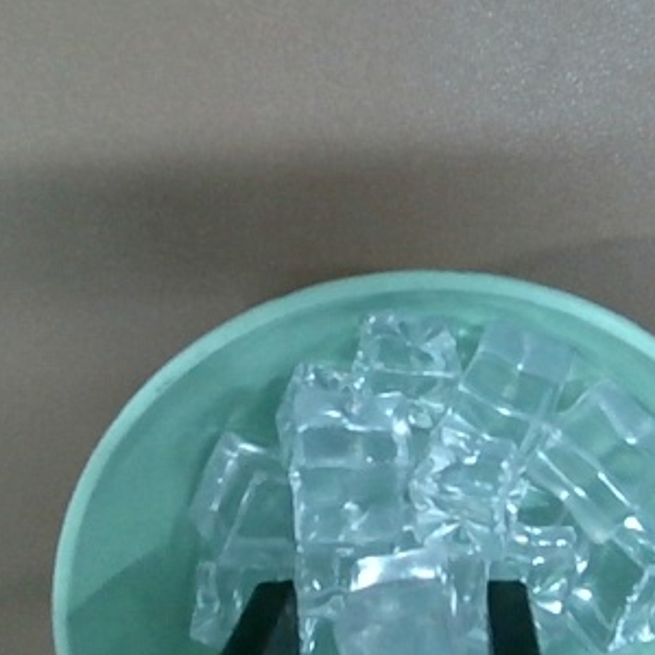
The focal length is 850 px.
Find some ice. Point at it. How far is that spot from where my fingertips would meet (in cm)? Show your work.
Where the fingertips would meet: at (390, 627), depth: about 16.4 cm
Ice: at (603, 457), depth: about 17.2 cm
Forward = object depth - fingertip depth = 17.2 - 16.4 = 0.8 cm
Right of the fingertips: about 4.3 cm
Down from the fingertips: about -3.2 cm
Total distance = sqrt(forward^2 + right^2 + down^2) = sqrt(0.8^2 + 4.3^2 + (-3.2)^2) = 5.4 cm
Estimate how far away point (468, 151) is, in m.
0.18
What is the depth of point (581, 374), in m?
0.17
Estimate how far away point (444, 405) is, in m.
0.17
